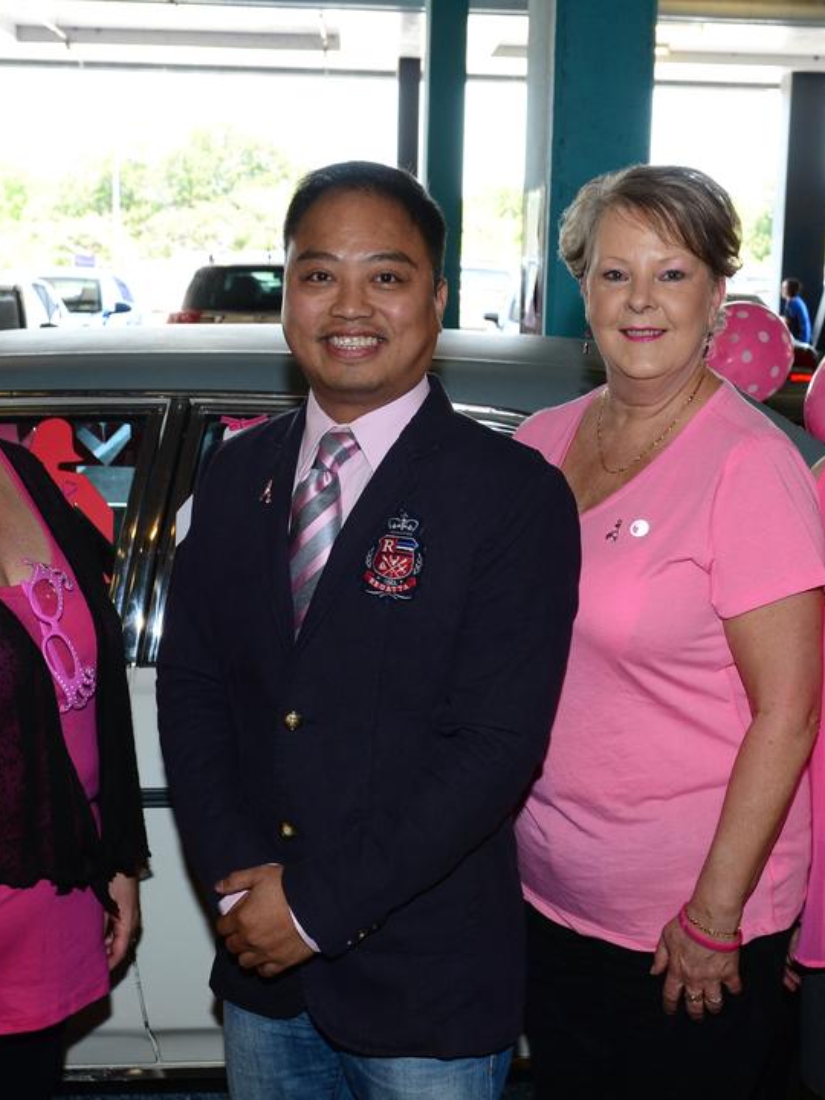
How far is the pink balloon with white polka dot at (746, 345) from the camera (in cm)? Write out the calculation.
Edges: (769, 309), (738, 390)
Actual size ≈ 19.0 cm
Size in the image = √((769 - 738)² + (390 - 309)²) = 87 px
Focal length ≈ 1460 px
Distance = focal length × actual size / size in the image = 1460 × 19.0 / 87 = 318.9 cm
